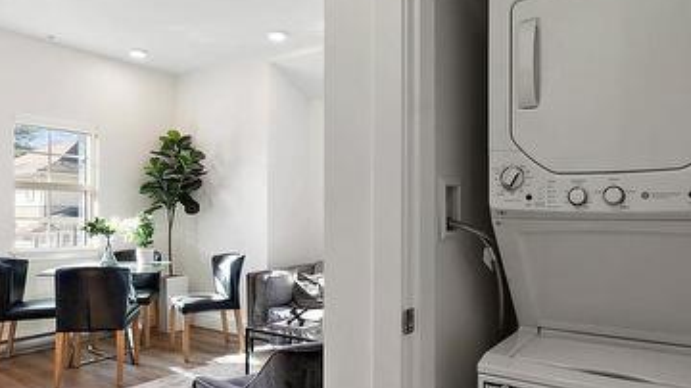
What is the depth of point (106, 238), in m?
4.158
